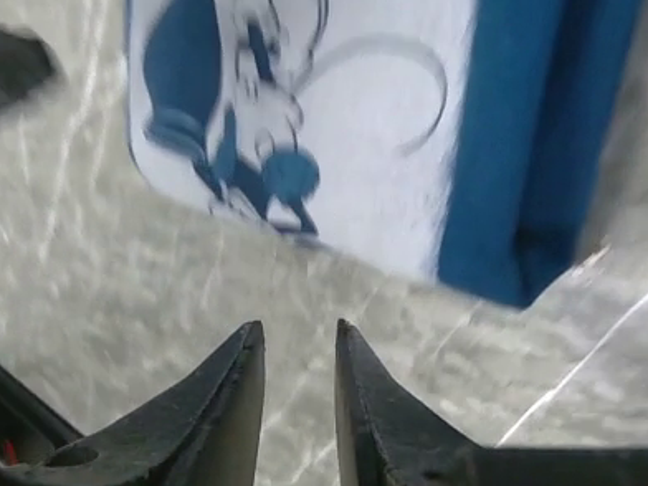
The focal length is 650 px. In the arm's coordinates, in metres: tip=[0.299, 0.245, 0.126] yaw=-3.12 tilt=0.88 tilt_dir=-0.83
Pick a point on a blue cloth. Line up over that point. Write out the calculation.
Blue cloth: pixel (379, 50)
Spot straight below the gripper: (432, 277)
Offset right in the image ≈ -0.025 m
Offset up in the image ≈ 0.067 m
Image right, in the arm's axes = (cos(yaw), sin(yaw)) = (cos(-3.12), sin(-3.12)) = (-1.000, -0.022)
Image up, in the arm's axes = (-sin(yaw), cos(yaw)) = (0.022, -1.000)
Move = offset right * image right + offset up * image up = -0.025 * (-1.000, -0.022) + 0.067 * (0.022, -1.000) = (0.026, -0.066) m
New position = tip + move = (0.299, 0.245) + (0.026, -0.066) = (0.325, 0.179) m
Distance to move = sqrt(0.026^2 + (-0.066)^2) = 0.071 m
Lined up before the move (within 0.02 m)? 0.071 >= 0.02, so no
